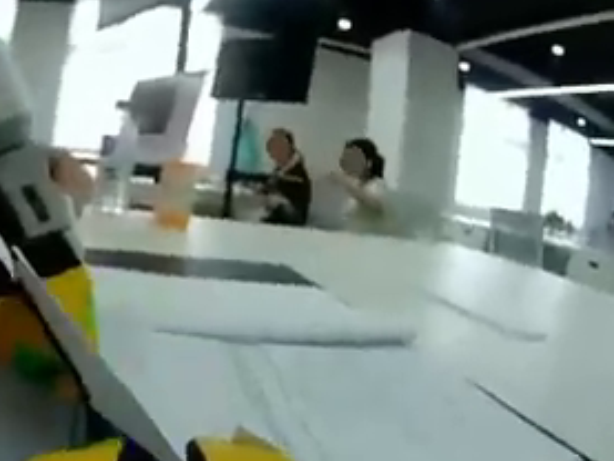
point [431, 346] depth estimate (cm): 38
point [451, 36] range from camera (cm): 480
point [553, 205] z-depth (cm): 598
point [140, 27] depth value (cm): 426
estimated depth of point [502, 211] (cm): 308
